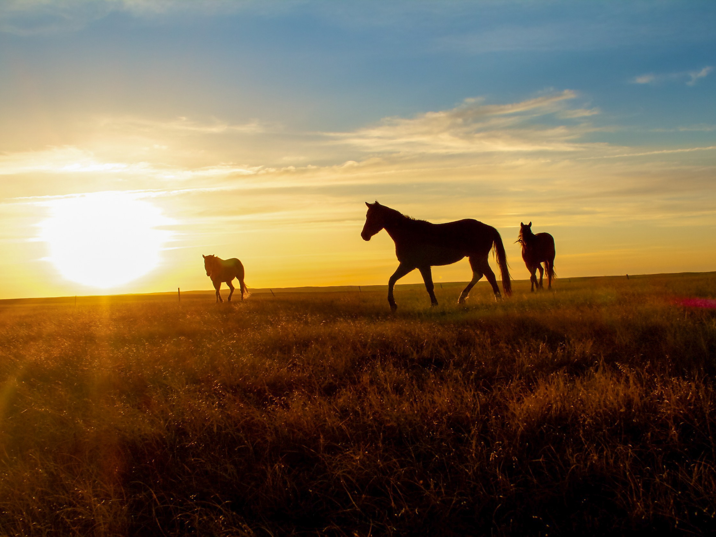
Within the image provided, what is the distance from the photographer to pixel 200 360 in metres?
7.28

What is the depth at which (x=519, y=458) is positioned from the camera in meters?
3.57

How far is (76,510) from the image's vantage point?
343 cm

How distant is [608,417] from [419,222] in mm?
9623

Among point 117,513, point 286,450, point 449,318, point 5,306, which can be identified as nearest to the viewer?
point 117,513

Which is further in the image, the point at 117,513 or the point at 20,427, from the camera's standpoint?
the point at 20,427

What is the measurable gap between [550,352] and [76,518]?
5136 mm

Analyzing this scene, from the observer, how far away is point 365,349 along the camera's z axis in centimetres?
711

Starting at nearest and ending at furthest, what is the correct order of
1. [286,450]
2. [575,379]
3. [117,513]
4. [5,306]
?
[117,513], [286,450], [575,379], [5,306]

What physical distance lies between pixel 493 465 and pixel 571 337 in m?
3.91

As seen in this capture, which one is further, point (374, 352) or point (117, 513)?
point (374, 352)

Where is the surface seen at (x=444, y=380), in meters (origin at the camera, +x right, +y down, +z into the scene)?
(0.95, 1.23, 5.55)

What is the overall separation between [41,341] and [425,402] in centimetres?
953

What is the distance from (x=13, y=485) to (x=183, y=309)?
618 inches

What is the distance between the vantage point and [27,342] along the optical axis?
36.2ft

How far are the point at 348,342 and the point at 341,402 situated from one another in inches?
110

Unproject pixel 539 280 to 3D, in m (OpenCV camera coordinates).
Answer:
(7.82, 0.52, 21.67)

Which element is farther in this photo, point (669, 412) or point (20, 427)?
point (20, 427)

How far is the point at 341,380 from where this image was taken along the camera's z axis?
5782 millimetres

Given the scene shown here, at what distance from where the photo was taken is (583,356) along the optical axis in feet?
20.0

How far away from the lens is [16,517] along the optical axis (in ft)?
11.3

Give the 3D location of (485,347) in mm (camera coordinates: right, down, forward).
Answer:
(1710, 1062, 6746)

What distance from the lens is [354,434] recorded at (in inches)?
162
